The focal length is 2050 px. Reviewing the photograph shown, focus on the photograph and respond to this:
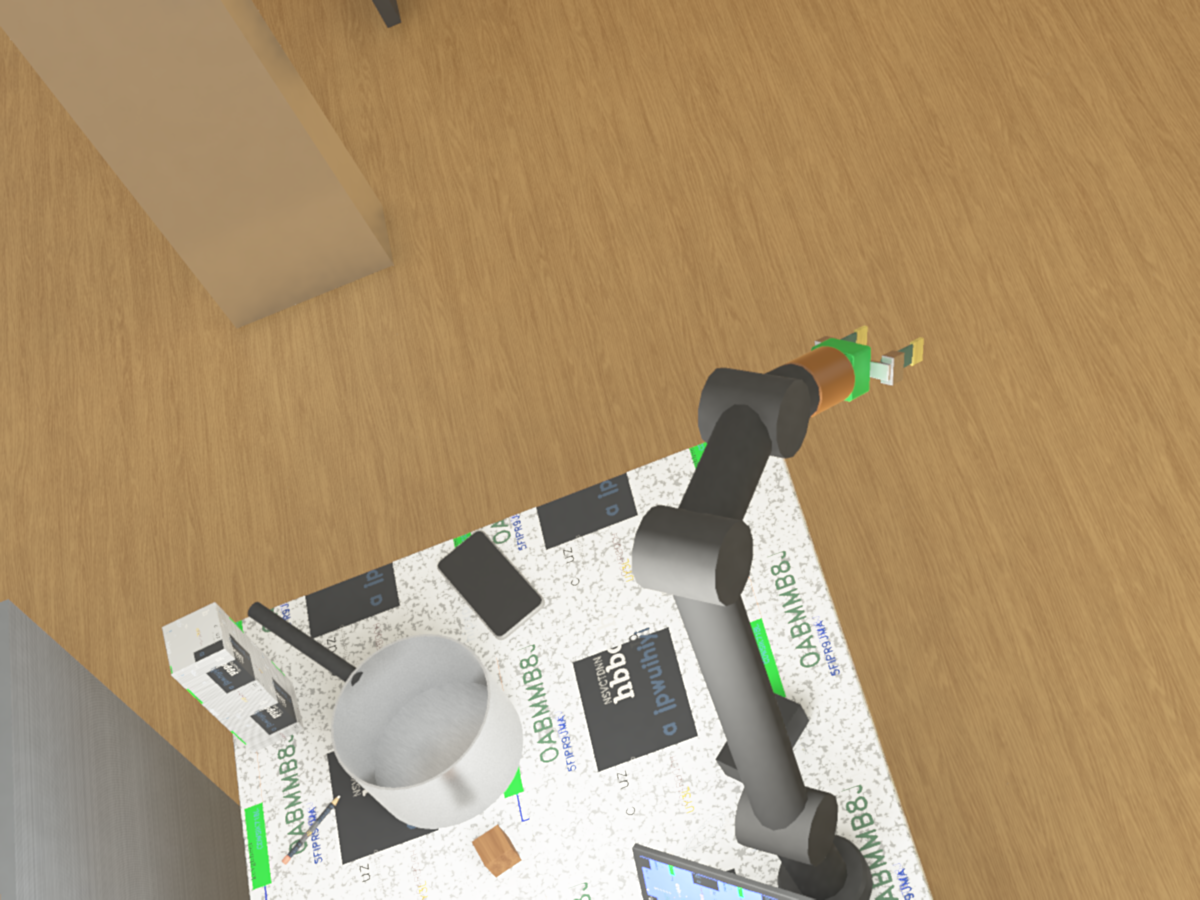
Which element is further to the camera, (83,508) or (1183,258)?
(83,508)

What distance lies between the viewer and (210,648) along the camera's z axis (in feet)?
7.829

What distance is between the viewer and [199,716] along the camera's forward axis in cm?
340.7

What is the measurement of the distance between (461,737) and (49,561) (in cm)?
152.2

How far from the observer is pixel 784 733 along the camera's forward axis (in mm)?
1944

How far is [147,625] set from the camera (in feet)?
11.666

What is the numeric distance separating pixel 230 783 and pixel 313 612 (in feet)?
2.565

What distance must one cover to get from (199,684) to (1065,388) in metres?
1.484

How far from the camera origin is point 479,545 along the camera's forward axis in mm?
2600

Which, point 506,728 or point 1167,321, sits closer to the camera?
point 506,728

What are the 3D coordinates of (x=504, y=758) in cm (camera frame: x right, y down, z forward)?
(-11.1, 35.8, 237.4)

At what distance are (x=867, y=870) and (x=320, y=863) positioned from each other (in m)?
0.669

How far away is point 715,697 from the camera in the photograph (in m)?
1.881

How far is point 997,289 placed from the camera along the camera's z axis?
10.998ft

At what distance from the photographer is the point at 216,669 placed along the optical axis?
2401mm

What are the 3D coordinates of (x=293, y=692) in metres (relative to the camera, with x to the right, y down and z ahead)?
(-0.385, 0.304, 2.569)

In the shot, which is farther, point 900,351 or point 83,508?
point 83,508
